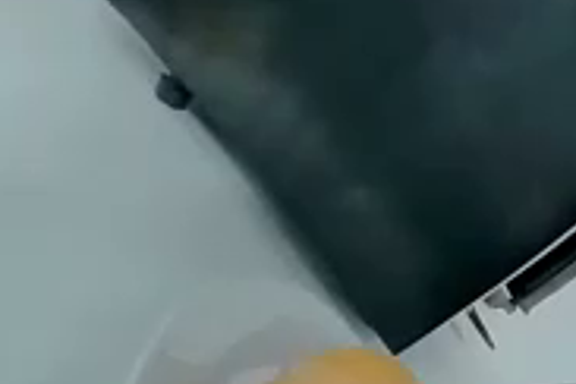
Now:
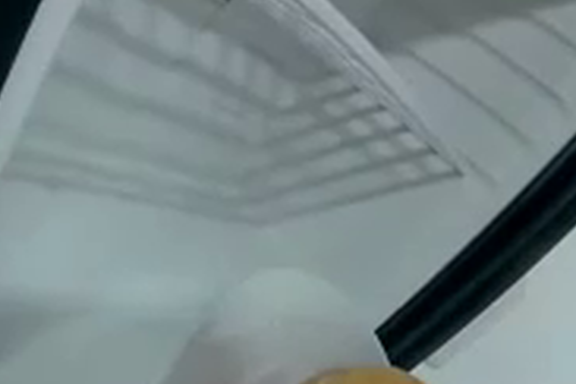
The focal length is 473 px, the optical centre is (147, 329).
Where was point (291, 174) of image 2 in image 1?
hidden
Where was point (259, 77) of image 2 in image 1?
hidden
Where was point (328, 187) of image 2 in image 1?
hidden
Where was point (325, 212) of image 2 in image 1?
hidden
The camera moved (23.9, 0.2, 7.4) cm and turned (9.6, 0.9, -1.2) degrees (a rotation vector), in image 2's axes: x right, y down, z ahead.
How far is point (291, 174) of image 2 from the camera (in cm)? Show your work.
Same point in image 1: hidden, so can't triangulate
Depth ≈ 42.9 cm
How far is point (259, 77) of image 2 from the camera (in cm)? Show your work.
Same point in image 1: hidden, so can't triangulate
Depth ≈ 37.3 cm
